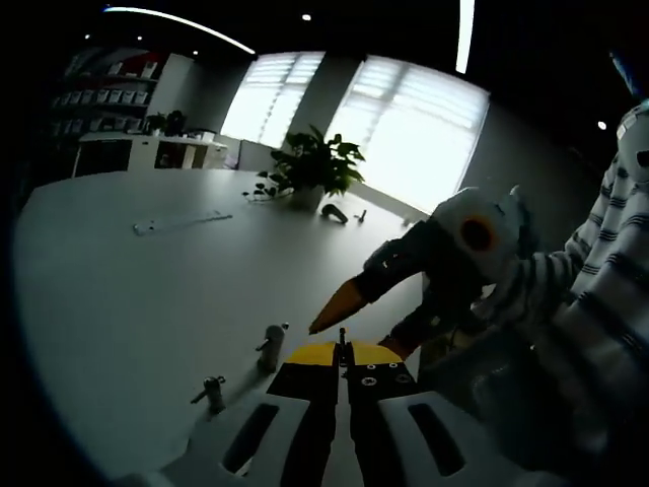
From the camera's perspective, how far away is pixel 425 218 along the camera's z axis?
230.9 centimetres

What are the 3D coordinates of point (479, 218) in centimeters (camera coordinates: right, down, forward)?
(9.2, -2.0, 11.9)

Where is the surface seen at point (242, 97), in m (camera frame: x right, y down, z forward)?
(-1.814, -2.843, 3.030)

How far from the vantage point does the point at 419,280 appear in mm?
669

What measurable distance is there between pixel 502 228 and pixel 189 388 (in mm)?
305

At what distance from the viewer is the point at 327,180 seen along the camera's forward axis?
2.656 feet

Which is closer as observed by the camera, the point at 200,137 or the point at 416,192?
the point at 416,192

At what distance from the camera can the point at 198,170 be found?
0.88 m

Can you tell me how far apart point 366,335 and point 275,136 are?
336.5 centimetres

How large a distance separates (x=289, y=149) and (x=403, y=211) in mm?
1765

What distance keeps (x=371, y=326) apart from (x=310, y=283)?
5.72 inches

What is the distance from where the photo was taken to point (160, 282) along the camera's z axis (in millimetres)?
244

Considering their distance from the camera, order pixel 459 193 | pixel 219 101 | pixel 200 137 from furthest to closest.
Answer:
pixel 219 101, pixel 200 137, pixel 459 193

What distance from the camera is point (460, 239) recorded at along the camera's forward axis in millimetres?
140

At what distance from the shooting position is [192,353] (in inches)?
7.24

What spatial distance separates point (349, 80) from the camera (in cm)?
221.8

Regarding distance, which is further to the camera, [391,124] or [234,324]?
[391,124]

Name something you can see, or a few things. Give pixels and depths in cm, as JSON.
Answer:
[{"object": "potted plant", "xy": [309, 167], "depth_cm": 82.0}]
